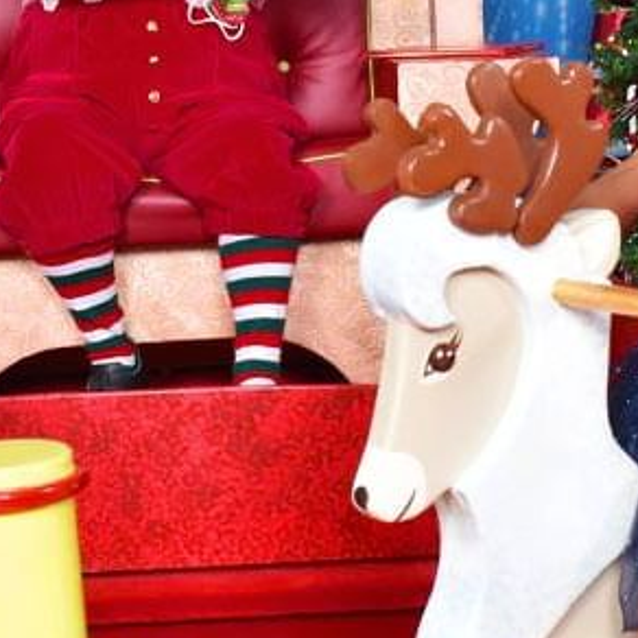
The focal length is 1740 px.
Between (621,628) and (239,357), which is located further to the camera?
(239,357)

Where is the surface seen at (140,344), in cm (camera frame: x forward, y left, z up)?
(274, 28, -4)

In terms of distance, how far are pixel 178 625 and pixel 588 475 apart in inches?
32.0

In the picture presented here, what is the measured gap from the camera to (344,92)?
2.98 meters

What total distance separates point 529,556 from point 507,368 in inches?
6.0

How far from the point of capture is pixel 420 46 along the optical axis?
10.1ft

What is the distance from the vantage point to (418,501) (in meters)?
1.35

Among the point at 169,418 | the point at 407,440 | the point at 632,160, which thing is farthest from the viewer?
the point at 169,418

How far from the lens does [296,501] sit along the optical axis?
2077mm

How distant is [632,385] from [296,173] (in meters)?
0.94

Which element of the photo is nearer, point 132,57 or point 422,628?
point 422,628

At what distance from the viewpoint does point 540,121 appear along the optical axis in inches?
55.3

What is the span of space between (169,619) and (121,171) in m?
0.67

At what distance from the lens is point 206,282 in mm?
2507

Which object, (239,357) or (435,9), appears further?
(435,9)

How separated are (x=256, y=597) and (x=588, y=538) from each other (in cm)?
74

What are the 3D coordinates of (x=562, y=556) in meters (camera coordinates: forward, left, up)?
(1.41, -0.20, -0.19)

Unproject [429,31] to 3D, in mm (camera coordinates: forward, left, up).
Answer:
(3121, -199, 518)

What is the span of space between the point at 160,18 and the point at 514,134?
4.55ft

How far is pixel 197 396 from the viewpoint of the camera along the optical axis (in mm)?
2068

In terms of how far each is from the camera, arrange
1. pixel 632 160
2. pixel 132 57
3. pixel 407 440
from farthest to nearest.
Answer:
pixel 132 57 > pixel 632 160 > pixel 407 440

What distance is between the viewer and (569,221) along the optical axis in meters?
1.44

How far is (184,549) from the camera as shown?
2.08 metres
